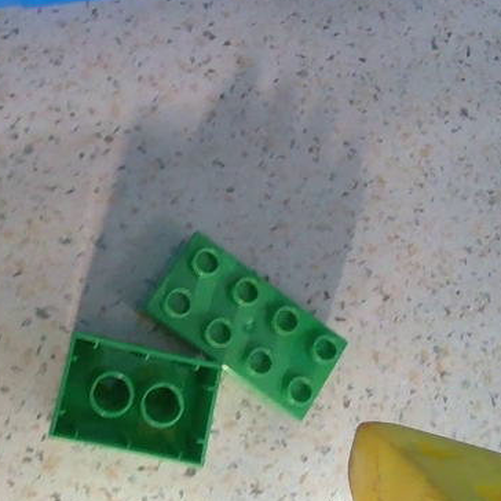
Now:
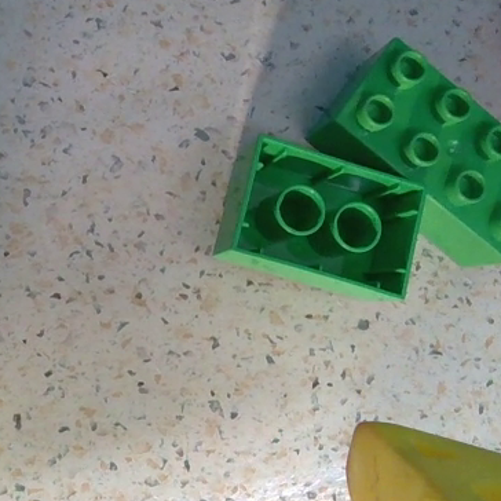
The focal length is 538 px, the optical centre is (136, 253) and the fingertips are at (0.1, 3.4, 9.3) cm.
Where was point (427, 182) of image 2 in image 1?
[227, 358]
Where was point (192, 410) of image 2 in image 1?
out of view
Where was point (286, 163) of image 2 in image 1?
[100, 352]
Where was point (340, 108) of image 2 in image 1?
[155, 289]
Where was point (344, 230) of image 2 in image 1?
[157, 403]
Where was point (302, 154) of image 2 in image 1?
[112, 345]
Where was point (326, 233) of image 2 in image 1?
[136, 412]
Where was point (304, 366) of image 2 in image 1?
out of view
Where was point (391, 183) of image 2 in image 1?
[191, 364]
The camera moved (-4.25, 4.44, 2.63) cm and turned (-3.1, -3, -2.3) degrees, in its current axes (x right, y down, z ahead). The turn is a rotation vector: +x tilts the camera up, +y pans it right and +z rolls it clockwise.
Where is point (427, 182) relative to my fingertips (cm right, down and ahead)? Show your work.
Same point in image 1: (227, 358)
Lens distortion: small
With the camera's turn undone = (227, 358) rotated by (3.1, 3, 2.3) degrees = (252, 333)
Shift in x = 252 - 427 = -175 px
Pixels from centre = 252 - 136 = 116 px
Depth = (focal length * move right - pixels from centre * move ahead) / shift = (538 * (-4.25) - 116 * 2.63) / (-175) = (-2286.5 - 305.08) / (-175) = -2591.58 / (-175) = 14.8 cm
Right of the camera = (x - centre x) * depth / focal length = (427 - 136) * 14.8 / 538 = 8.0 cm
Down from the camera = (y - centre y) * depth / focal length = (182 - 253) * 14.8 / 538 = -2.0 cm
Offset = (right, down, depth) - fingertips = (8.0, -2.0, 14.8) - (0.1, 3.4, 9.3) = (7.9, -5.4, 5.5) cm
Between the fingers? no
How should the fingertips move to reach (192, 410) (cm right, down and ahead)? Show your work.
Same point in image 1: out of view, so can't triangulate
Depth ~ 15.2 cm
Right of the camera = (x - centre x) * depth / focal length = (192 - 136) * 15.2 / 538 = 1.6 cm
Down from the camera = (y - centre y) * depth / focal length = (410 - 253) * 15.2 / 538 = 4.4 cm
Offset = (right, down, depth) - fingertips = (1.6, 4.4, 15.2) - (0.1, 3.4, 9.3) = (1.5, 1.0, 5.9) cm
Between the fingers? no
